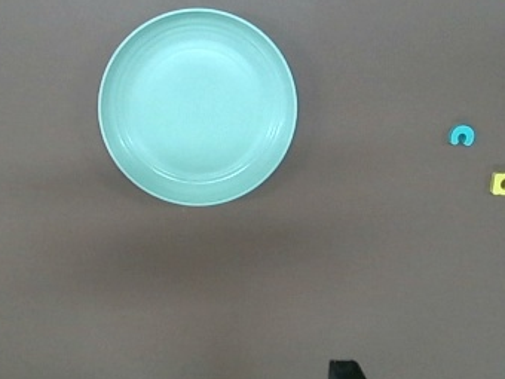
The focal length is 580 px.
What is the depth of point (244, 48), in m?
0.570
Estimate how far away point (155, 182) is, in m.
0.593
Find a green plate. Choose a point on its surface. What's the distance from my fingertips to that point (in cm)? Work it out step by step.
Where the fingertips would meet: at (160, 372), depth ~ 16.4 cm
Green plate: at (198, 107), depth ~ 58.6 cm
Forward = object depth - fingertip depth = 58.6 - 16.4 = 42.2 cm
Right of the fingertips ~ 1.2 cm
Down from the fingertips ~ -11.0 cm
Total distance = sqrt(forward**2 + right**2 + down**2) = sqrt(42.2**2 + 1.2**2 + (-11.0)**2) = 43.6 cm
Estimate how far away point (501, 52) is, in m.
0.582
